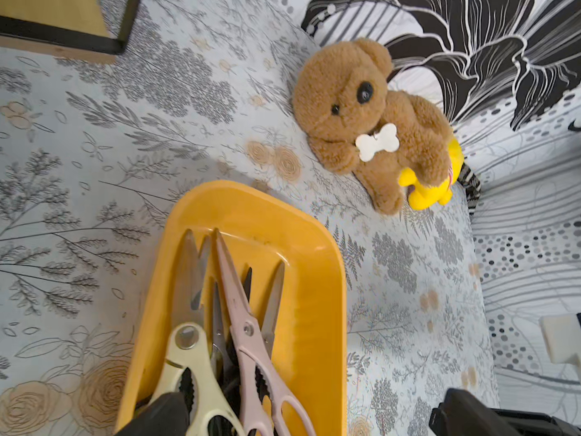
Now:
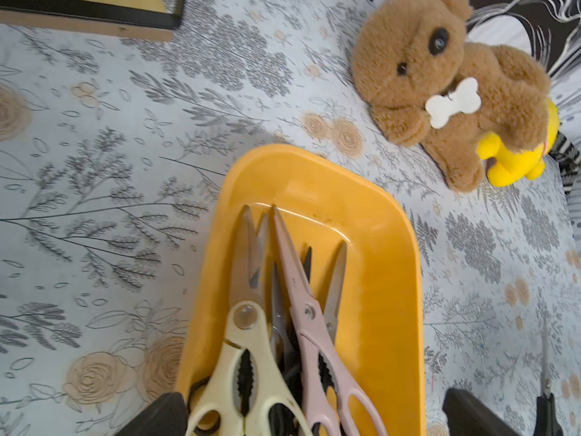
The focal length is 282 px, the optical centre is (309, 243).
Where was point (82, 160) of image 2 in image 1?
[11, 184]
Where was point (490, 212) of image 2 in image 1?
[409, 231]
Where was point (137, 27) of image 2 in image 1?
[78, 50]
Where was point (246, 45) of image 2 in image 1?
[191, 73]
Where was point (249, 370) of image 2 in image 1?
[190, 387]
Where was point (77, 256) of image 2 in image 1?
[5, 284]
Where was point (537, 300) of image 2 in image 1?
[445, 306]
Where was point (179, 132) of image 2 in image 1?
[120, 156]
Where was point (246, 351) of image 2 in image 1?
[187, 369]
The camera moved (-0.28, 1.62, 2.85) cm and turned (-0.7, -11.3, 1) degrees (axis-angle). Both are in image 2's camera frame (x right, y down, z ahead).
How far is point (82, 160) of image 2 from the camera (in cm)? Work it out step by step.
Same point in image 1: (11, 184)
Lens distortion: small
Corrected for the turn = (11, 184) rotated by (0.7, 11.3, -1) degrees = (108, 194)
Parallax in y = 194 - 160 = 34 px
Pixels from centre = 194 - 243 = -49 px
Depth = (focal length * move down - pixels from centre * move ahead) / parallax = (282 * 1.62 - (-49) * 2.85) / 34 = (456.84 - (-139.65)) / 34 = 596.49 / 34 = 17.5 cm
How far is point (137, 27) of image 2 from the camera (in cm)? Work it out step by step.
Same point in image 1: (78, 50)
Lens distortion: small, but non-square pixels can throw off triangulation
Estimated depth ≈ 21.0 cm
